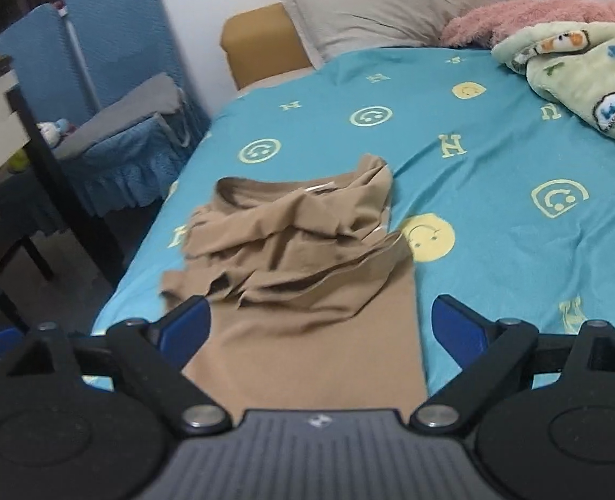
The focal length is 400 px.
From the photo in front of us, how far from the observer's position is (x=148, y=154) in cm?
99.5

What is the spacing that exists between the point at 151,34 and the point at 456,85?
99.8cm

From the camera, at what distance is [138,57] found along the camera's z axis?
1156 millimetres

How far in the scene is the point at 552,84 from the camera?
0.518m

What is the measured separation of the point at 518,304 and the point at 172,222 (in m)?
0.483

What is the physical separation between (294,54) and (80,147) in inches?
25.81

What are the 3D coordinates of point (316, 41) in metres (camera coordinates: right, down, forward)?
(0.019, -0.534, 0.931)

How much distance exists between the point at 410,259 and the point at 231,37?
3.195ft

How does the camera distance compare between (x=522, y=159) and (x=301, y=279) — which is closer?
(x=301, y=279)

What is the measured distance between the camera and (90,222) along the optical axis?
85.6 centimetres

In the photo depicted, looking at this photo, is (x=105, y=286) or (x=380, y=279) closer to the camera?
(x=380, y=279)

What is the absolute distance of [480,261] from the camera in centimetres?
36.3

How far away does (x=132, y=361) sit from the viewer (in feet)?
0.248

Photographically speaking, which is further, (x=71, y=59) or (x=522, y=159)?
(x=71, y=59)

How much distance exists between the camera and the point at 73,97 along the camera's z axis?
1.223 metres

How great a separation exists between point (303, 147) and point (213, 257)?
0.980 feet

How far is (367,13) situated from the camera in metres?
0.864

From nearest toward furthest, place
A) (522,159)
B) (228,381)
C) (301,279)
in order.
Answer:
(228,381) < (301,279) < (522,159)

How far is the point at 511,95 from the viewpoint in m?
0.602

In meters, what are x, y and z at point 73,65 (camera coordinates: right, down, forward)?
(-0.874, -0.649, 1.175)

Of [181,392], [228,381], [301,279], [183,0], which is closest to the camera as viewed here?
[181,392]

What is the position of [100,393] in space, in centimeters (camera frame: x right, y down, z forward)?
(-3.6, 2.6, 6.0)

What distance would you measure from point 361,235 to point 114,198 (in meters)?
0.932
